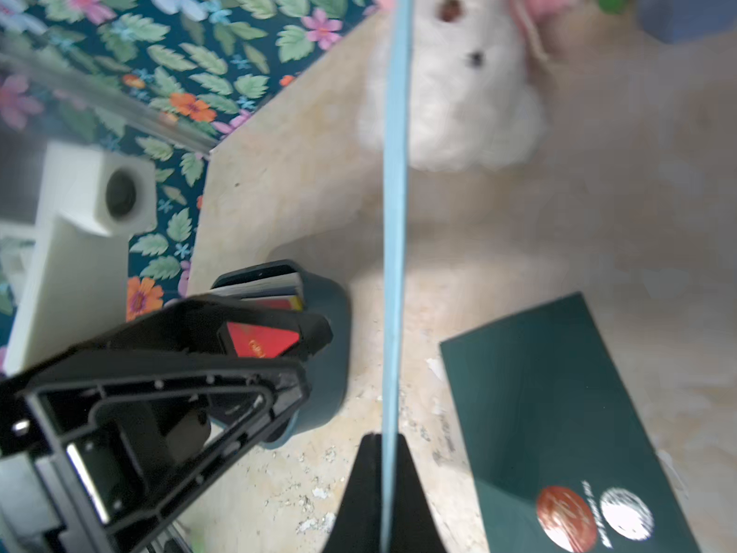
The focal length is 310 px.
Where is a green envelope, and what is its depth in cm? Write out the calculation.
Position in the image: (573, 488)
Opposite edges: (475, 480), (641, 424)
Span in the image = sqrt((641 - 475)^2 + (480 - 424)^2) = 175 px
Physical span: about 10.5 cm
Distance from the camera = focal length * physical span / span in the image = 310 * 10.5 / 175 = 18.6 cm
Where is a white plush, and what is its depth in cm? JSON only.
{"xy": [477, 113], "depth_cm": 21.1}
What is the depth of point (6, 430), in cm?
9.4
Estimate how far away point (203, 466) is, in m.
0.101
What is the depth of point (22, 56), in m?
0.567
